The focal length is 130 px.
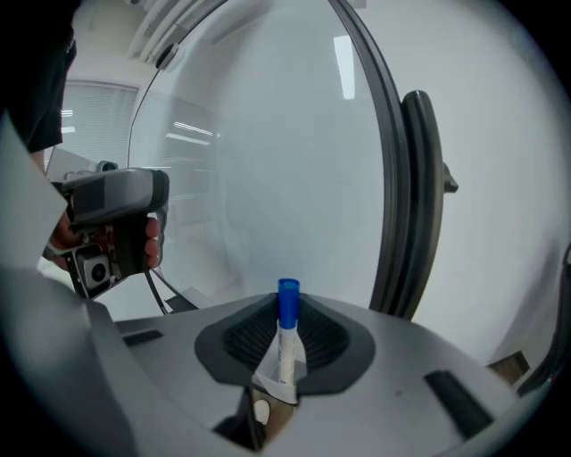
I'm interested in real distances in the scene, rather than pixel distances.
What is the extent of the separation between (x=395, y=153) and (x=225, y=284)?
0.260 meters

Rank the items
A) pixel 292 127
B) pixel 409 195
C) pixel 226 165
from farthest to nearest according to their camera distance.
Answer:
pixel 226 165 → pixel 292 127 → pixel 409 195

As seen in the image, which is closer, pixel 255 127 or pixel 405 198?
pixel 405 198

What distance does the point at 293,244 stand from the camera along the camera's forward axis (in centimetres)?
13.5

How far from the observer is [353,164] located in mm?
96

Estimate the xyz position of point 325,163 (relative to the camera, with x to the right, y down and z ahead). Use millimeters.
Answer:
(33, -55, 105)

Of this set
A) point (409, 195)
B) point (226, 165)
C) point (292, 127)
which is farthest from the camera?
point (226, 165)

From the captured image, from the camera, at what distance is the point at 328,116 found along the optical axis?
93 mm

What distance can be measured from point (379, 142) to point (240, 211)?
6.02 inches

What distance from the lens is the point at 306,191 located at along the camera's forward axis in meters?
0.118

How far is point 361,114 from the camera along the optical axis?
8.2 centimetres

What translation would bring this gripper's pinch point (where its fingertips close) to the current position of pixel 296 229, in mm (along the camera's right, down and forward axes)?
(17, -51, 23)

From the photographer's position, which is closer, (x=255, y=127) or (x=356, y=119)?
(x=356, y=119)

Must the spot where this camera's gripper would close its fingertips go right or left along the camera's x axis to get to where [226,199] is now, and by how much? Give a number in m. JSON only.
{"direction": "left", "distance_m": 0.068}

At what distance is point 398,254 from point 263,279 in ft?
0.481

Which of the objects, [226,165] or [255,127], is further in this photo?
[226,165]

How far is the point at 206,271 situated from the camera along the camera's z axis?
0.689 feet

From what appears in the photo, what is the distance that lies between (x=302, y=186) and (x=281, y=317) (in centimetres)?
11.5

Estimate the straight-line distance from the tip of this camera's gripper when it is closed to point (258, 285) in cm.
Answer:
7.1

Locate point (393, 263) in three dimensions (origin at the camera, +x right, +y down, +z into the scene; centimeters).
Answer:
(9.2, 3.0, 9.6)

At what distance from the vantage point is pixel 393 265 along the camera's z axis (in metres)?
0.096

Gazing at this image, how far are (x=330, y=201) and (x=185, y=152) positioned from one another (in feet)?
0.794

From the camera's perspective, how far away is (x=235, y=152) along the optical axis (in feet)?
0.454

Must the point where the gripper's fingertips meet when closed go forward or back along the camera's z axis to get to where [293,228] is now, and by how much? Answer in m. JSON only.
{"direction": "forward", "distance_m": 0.025}

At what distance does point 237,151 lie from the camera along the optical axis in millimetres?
137

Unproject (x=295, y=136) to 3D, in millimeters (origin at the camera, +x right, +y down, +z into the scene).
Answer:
(9, -84, 109)

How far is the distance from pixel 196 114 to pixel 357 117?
22.9 centimetres
